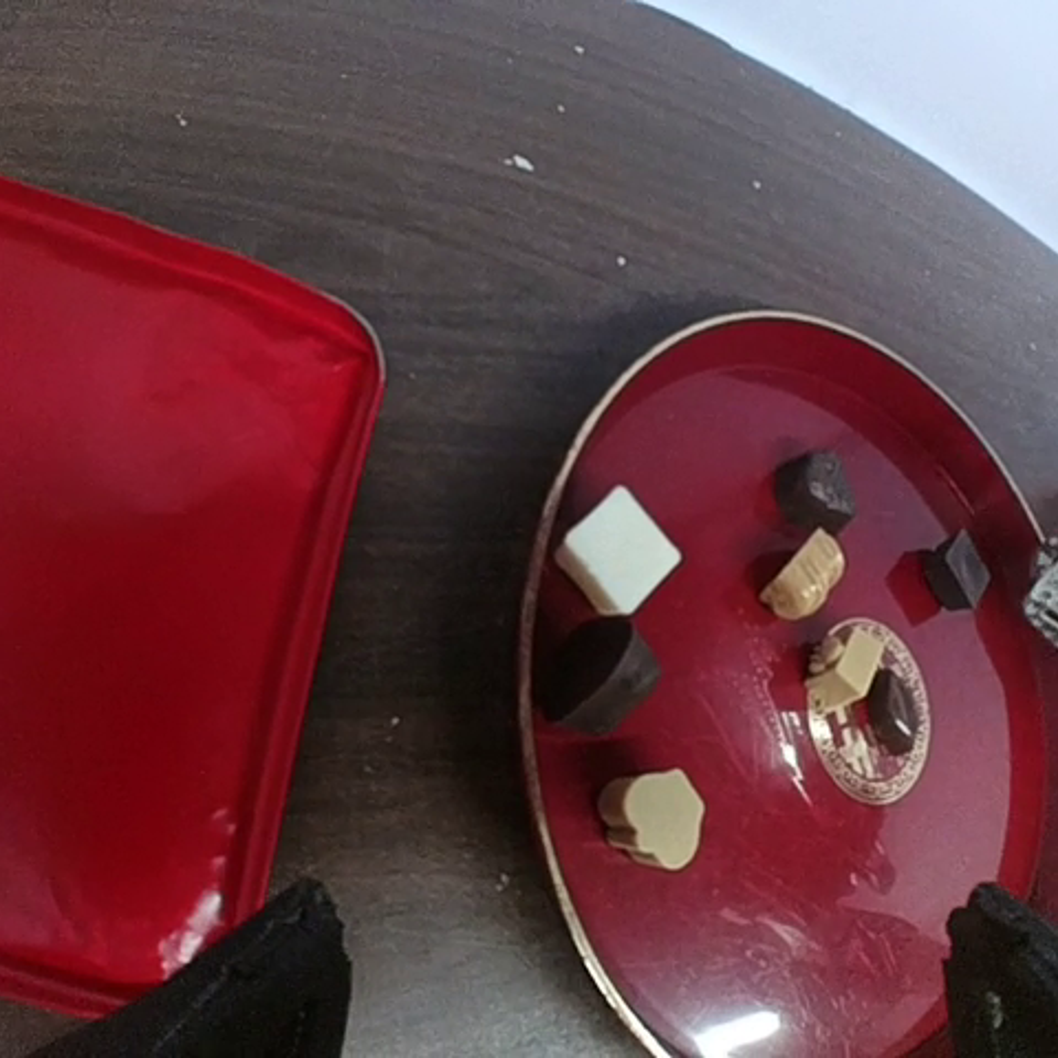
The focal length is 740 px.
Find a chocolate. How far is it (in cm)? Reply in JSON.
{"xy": [618, 549], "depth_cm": 20.1}
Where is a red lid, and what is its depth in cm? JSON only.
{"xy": [117, 620], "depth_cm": 14.0}
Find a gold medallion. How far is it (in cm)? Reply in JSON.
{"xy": [869, 710], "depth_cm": 25.9}
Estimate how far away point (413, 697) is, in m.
0.18
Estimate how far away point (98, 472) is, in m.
0.14
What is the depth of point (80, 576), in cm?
13.7
